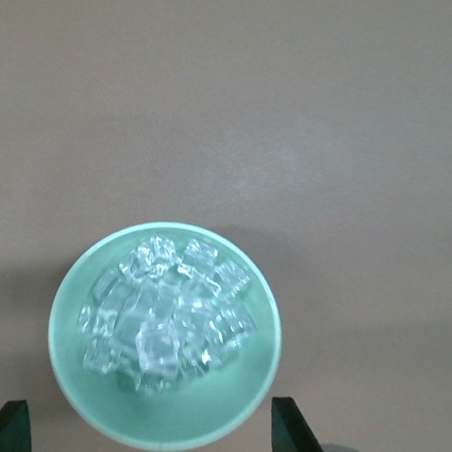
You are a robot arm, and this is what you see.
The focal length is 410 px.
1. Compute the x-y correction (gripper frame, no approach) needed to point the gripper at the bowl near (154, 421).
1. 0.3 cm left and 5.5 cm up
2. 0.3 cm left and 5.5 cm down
2
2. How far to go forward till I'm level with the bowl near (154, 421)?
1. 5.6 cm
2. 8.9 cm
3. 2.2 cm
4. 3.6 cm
2
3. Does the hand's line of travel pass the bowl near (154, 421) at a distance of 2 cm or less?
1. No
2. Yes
1
